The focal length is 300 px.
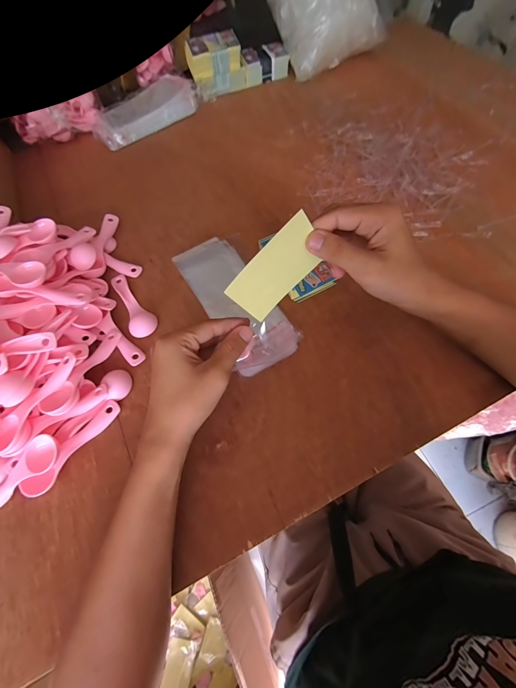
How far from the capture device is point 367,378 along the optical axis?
13.37 inches

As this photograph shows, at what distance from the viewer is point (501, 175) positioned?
18.52 inches

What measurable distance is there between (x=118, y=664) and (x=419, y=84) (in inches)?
37.19

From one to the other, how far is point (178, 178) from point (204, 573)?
0.57m

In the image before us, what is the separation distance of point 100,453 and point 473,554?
1.676 ft

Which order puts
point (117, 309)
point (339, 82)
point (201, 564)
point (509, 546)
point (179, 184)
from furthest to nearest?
point (509, 546) > point (339, 82) > point (179, 184) > point (117, 309) > point (201, 564)

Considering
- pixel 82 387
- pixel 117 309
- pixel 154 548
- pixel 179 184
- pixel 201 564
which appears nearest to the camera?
pixel 154 548

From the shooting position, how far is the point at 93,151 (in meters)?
0.58

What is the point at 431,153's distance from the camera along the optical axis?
20.10 inches

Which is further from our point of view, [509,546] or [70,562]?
[509,546]

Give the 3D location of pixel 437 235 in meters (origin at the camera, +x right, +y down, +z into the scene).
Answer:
(0.259, -0.157, 0.428)

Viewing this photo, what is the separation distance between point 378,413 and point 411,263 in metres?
0.16

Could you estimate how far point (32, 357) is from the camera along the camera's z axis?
316 millimetres

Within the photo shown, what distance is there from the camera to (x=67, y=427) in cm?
32.5

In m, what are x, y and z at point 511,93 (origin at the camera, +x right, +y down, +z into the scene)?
(0.500, -0.494, 0.583)

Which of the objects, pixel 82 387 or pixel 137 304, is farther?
pixel 137 304

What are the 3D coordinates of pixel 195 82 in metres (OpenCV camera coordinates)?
(-0.131, -0.548, 0.620)

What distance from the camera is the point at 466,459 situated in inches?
46.43

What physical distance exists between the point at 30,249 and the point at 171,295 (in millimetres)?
175

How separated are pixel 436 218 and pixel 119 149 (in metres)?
0.59

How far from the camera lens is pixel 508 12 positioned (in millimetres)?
958

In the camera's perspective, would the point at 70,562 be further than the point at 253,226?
No

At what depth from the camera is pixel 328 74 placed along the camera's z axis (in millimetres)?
658
